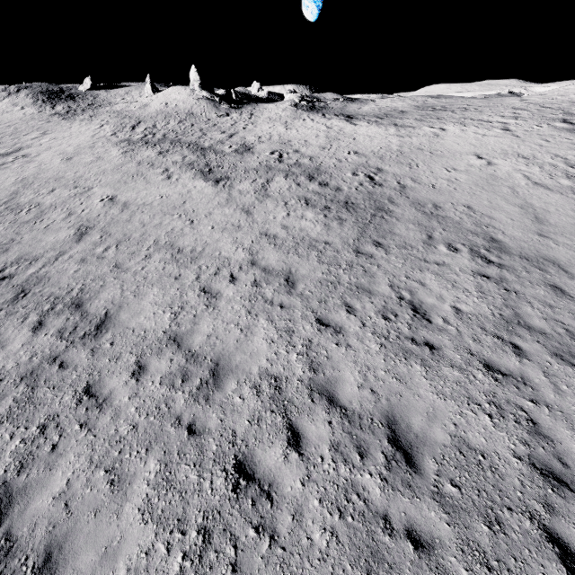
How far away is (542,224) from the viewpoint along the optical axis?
12.2 metres

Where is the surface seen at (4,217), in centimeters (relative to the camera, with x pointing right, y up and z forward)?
(-1538, 378, 1560)

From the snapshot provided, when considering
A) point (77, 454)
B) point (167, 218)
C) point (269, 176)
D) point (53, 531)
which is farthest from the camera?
point (269, 176)

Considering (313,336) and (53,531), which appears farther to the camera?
(313,336)

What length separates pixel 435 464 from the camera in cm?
500

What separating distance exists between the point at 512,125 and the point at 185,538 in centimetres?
3308

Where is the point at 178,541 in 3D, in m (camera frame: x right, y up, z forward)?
(-1.62, -3.76, 4.26)

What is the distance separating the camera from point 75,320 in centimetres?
863

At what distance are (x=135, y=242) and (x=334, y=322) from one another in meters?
9.60

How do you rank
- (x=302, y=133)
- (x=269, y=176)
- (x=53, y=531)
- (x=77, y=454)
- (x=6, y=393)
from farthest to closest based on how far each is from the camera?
1. (x=302, y=133)
2. (x=269, y=176)
3. (x=6, y=393)
4. (x=77, y=454)
5. (x=53, y=531)

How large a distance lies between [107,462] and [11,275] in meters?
9.93

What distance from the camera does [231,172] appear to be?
18922mm

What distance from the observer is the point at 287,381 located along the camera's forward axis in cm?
654

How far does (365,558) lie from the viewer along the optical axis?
402cm

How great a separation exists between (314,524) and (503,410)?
4.32 metres

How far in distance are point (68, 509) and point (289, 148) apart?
77.6 feet

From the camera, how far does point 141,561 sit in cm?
409

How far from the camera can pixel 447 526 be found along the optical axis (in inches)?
168

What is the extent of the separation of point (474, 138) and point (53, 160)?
34.3 meters

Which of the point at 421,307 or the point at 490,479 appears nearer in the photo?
the point at 490,479

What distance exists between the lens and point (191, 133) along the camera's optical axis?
29750mm

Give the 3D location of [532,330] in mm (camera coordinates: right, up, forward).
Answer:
(6453, -1125, 7578)

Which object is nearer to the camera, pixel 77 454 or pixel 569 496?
pixel 569 496
